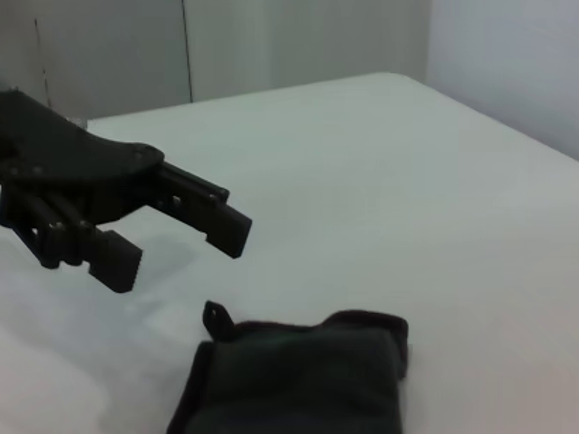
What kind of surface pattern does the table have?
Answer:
Plain, with no visible pattern
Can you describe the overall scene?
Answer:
A black robotic gripper with two open fingers reaches in from the left over a plain white table. A dark folded cloth with a small loop at one corner lies at the bottom of the view. Pale panels or walls stand behind the table.
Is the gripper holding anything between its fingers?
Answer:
No, its fingers are empty.
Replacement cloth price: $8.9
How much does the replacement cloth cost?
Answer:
$8.9
How far into the scene is the rag at (295, 412), counting from the camera?
Answer:
Around 403 mm
